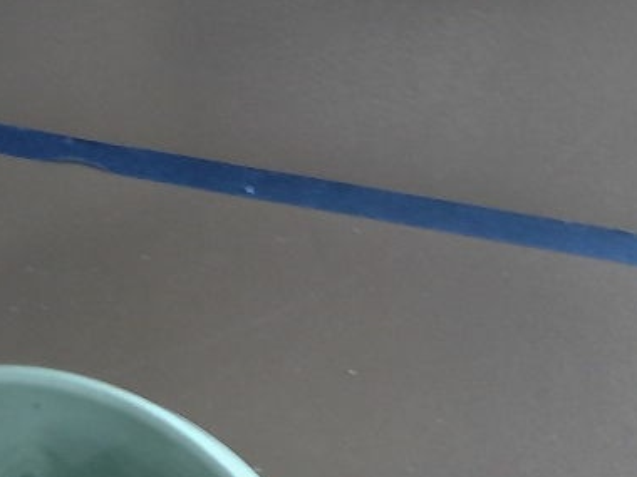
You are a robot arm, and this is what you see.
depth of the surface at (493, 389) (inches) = 9.3
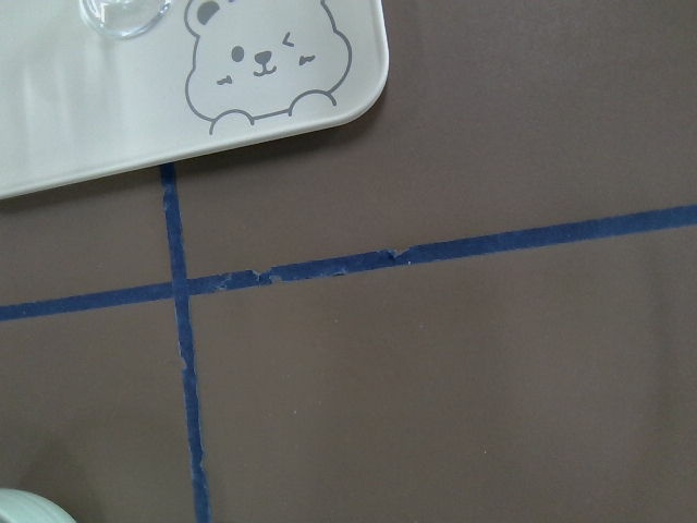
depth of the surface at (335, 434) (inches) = 11.0
